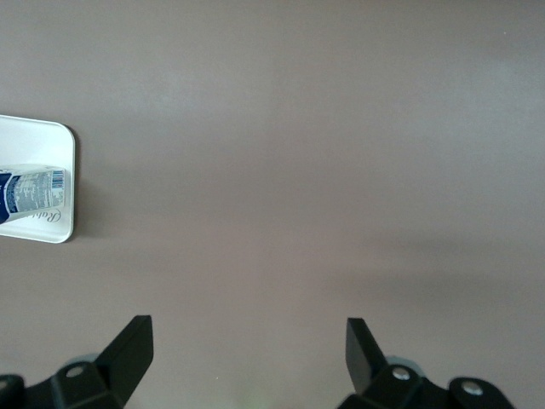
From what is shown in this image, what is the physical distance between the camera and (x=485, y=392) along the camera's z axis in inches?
3.65

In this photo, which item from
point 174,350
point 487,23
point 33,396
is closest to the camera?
point 33,396

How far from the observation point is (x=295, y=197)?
571 millimetres

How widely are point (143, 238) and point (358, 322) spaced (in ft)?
1.773

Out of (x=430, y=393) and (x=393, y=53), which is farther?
(x=393, y=53)

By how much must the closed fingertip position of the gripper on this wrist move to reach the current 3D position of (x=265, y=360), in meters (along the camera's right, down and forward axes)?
(-0.007, 0.238, 0.467)

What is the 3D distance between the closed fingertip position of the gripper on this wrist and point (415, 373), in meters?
0.082

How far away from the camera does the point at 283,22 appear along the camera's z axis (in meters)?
0.524

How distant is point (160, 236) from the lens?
1.972 ft

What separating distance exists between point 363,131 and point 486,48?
0.737ft

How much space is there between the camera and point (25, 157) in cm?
58.6

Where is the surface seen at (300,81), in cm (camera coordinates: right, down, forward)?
(4.2, -20.3, 53.8)

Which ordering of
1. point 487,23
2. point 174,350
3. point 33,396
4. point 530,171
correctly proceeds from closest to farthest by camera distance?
1. point 33,396
2. point 487,23
3. point 530,171
4. point 174,350

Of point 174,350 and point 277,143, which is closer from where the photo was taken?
point 277,143

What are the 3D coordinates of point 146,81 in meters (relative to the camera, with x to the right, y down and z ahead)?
(-0.218, -0.211, 0.554)

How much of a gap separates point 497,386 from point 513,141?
1.467 ft

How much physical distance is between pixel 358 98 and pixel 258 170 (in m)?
0.203

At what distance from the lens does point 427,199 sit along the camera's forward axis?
55.7cm

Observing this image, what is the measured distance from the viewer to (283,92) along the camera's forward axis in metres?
0.542

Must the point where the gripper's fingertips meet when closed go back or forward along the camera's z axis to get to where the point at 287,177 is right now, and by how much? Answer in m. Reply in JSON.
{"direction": "forward", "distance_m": 0.403}

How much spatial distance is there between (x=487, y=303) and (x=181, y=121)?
625 millimetres

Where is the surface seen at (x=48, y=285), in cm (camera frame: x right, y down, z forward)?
(-44.0, 15.4, 63.4)

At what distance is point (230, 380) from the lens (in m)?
0.644

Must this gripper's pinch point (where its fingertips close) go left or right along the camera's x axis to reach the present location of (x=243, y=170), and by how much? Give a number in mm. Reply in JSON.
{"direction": "left", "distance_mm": 44}

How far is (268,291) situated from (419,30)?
1.650 ft

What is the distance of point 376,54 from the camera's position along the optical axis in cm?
52.3

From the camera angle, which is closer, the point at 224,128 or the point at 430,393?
the point at 430,393
